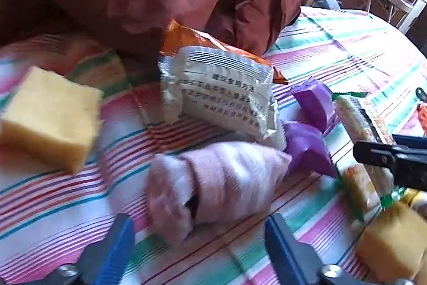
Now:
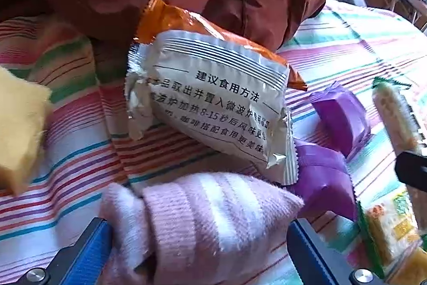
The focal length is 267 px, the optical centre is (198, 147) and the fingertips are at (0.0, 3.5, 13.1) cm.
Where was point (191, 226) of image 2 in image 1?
[220, 171]
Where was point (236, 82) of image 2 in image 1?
[239, 79]
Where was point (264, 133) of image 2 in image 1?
[259, 114]
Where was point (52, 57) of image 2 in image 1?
[87, 68]
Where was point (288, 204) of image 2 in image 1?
[281, 159]
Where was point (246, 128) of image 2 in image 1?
[247, 111]
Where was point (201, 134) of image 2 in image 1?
[217, 116]
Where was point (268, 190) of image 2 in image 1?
[268, 151]
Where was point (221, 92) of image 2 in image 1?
[229, 87]
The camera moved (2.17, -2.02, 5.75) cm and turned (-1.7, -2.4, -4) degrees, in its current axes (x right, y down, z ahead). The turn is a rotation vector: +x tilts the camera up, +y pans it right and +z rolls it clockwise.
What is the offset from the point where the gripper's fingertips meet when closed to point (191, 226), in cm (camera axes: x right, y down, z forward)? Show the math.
Same point in image 1: (220, 171)
Lens distortion: small
With the camera's turn undone = (220, 171) rotated by (1.7, 2.4, 4) degrees = (230, 165)
Disparity in y = 165 - 226 = -61 px
Pixels from centre = 165 - 147 = 18 px
Depth = (focal length × move down - pixels from centre × move ahead) / disparity = (267 × (-2.02) - 18 × 5.75) / (-61) = (-539.34 - 103.5) / (-61) = -642.84 / (-61) = 10.5 cm
Right of the camera = (x - centre x) × depth / focal length = (191 - 198) × 10.5 / 267 = -0.3 cm
Down from the camera = (y - centre y) × depth / focal length = (226 - 147) × 10.5 / 267 = 3.1 cm
Offset = (right, down, depth) - fingertips = (-0.3, 3.1, 10.5) - (0.0, 3.5, 13.1) = (-0.3, -0.4, -2.6) cm
Between the fingers? yes
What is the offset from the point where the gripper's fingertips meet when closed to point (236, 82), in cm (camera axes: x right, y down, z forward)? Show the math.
Same point in image 1: (239, 79)
Lens distortion: small
With the camera's turn undone = (239, 79) rotated by (1.7, 2.4, 4) degrees = (256, 73)
Disparity in x = 256 - 236 = 20 px
Pixels from centre = 256 - 198 = 58 px
Depth = (focal length × move right - pixels from centre × move ahead) / disparity = (267 × 2.17 - 58 × 5.75) / 20 = (579.39 - 333.5) / 20 = 245.89 / 20 = 12.3 cm
Right of the camera = (x - centre x) × depth / focal length = (236 - 198) × 12.3 / 267 = 1.8 cm
Down from the camera = (y - centre y) × depth / focal length = (82 - 147) × 12.3 / 267 = -3.0 cm
Offset = (right, down, depth) - fingertips = (1.8, -3.0, 12.3) - (0.0, 3.5, 13.1) = (1.8, -6.5, -0.8) cm
Between the fingers? no
